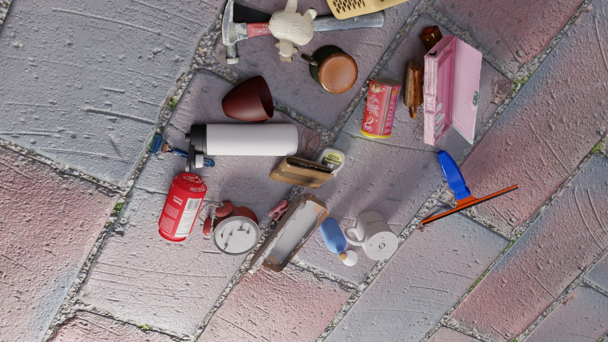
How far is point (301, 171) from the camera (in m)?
0.963
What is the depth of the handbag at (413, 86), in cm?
88.1
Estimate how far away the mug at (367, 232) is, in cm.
107.5
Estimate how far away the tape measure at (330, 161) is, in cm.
100.9
